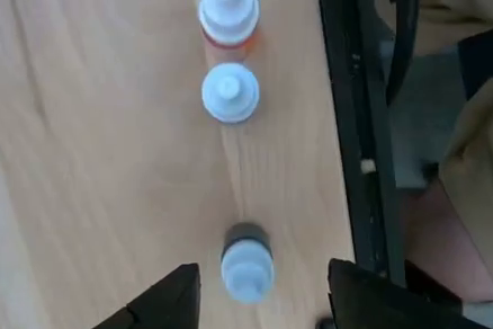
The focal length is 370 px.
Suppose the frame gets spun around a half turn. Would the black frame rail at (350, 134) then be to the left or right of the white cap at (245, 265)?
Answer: Left
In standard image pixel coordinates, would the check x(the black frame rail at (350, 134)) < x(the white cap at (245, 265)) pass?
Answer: No
